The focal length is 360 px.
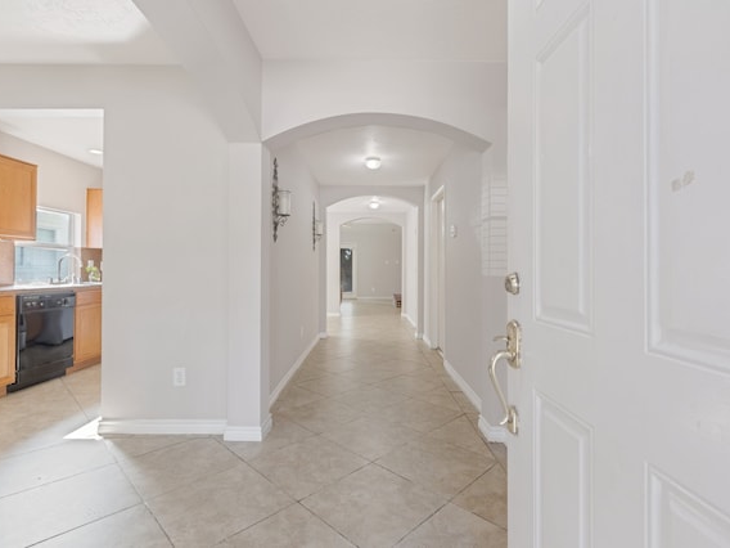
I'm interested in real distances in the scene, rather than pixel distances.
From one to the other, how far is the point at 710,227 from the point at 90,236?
5870 mm

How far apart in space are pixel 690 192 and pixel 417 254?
232 inches

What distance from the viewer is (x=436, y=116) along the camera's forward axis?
238 centimetres

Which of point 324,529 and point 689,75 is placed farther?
point 324,529

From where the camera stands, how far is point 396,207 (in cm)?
763

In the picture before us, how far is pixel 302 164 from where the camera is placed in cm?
420

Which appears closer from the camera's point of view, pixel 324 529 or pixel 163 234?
pixel 324 529

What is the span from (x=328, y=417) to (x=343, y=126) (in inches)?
84.6

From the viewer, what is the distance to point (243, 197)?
2.41 meters

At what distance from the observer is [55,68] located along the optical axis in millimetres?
2531

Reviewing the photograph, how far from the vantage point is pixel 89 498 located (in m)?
1.83

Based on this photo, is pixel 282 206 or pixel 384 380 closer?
pixel 282 206

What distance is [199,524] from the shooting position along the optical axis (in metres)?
1.64

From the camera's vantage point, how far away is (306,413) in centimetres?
287

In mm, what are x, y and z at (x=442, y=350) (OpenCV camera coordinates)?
(974, 956, 4546)

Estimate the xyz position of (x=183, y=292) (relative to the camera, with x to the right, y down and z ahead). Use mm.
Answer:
(-1237, 126, 2501)

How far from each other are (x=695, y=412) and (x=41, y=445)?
327 cm

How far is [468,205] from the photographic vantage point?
306cm

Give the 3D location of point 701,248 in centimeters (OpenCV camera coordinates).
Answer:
(38, -3, 40)

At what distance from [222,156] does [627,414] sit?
260 centimetres

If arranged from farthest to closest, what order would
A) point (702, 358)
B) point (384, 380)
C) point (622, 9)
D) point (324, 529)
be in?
point (384, 380)
point (324, 529)
point (622, 9)
point (702, 358)

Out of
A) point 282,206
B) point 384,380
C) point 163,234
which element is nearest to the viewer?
point 163,234

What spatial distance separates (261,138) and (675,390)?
245cm
